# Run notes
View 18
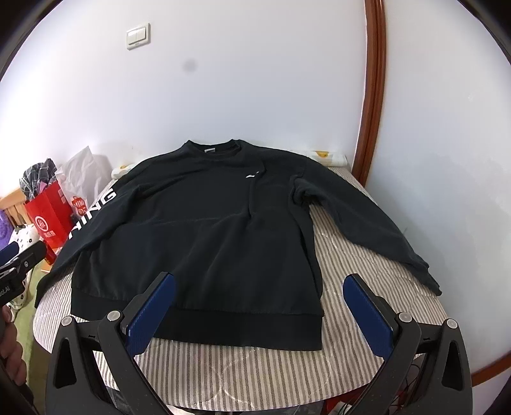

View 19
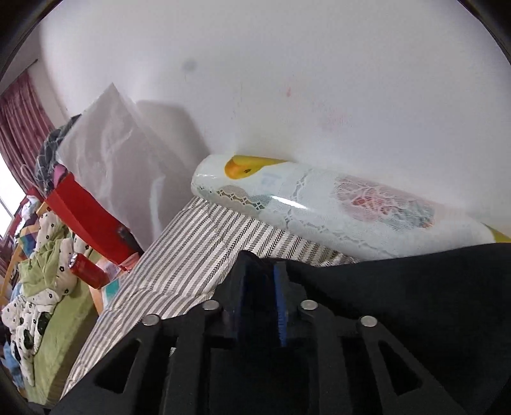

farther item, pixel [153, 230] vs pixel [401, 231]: Pixel [153, 230].
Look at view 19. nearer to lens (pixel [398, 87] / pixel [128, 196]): Pixel [398, 87].
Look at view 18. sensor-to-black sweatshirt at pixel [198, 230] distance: 40.2 cm.
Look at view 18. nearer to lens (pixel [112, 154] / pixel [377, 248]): Pixel [377, 248].
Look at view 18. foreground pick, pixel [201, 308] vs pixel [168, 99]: Pixel [201, 308].
